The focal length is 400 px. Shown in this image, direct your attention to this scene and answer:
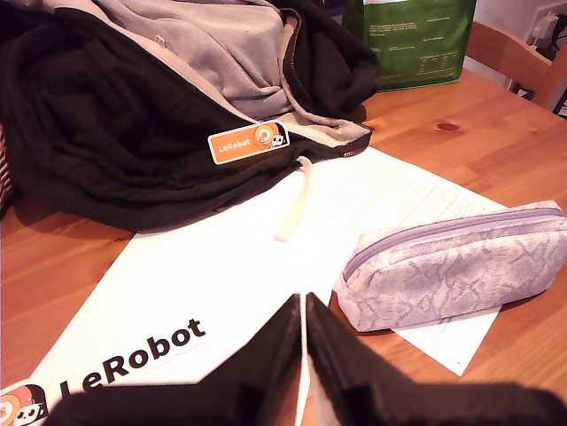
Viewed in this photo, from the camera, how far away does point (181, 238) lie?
40.1 centimetres

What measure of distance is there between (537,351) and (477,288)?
0.218 ft

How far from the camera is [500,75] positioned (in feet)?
2.27

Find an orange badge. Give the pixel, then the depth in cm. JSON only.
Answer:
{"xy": [249, 143], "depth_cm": 49.6}

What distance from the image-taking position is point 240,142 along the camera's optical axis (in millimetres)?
492

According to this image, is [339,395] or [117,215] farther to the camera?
[117,215]

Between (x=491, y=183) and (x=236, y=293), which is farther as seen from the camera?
(x=491, y=183)

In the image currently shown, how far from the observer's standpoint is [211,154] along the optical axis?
0.49 m

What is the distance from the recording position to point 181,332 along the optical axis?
1.072ft

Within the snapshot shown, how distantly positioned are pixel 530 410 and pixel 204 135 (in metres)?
0.47

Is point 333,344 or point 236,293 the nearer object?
point 333,344

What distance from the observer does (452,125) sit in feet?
1.80

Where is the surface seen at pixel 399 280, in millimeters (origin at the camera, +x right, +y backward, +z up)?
(79, -290, -45)

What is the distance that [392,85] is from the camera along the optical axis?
61.3 centimetres

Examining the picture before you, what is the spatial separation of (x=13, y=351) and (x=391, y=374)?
0.34 metres

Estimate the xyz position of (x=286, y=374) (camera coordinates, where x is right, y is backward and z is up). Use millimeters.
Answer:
(-1, -96, -38)

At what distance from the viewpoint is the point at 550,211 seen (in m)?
0.31

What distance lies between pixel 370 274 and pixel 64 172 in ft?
0.99
